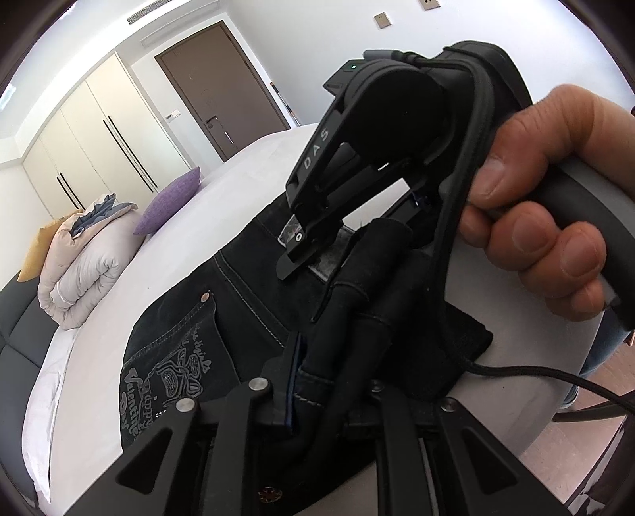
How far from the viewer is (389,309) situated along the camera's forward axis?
0.089 m

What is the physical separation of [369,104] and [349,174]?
0.146 feet

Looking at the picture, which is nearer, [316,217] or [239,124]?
[316,217]

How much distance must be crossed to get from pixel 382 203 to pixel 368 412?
0.675ft

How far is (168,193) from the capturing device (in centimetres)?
99.0

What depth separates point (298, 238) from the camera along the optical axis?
15.5 centimetres

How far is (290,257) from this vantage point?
163 millimetres

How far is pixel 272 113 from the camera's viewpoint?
2847 mm

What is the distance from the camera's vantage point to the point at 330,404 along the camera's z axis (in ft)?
0.252

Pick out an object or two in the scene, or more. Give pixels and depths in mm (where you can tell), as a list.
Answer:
- purple cushion [170, 206]: 998 mm
- brown door [218, 99]: 2443 mm
- pants [222, 302]
- rolled duvet [87, 274]
- bed [159, 246]

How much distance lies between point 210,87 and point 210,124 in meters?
0.564

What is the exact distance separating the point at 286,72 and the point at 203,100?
3.860ft

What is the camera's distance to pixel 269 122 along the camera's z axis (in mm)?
2905

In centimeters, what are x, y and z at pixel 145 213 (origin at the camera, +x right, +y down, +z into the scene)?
(-87.3, -30.3, 97.3)

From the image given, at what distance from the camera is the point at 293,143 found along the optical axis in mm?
635

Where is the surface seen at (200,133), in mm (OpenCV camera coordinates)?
(-1580, -1864, 2574)

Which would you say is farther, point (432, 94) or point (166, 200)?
point (166, 200)

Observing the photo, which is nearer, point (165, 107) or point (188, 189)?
point (188, 189)
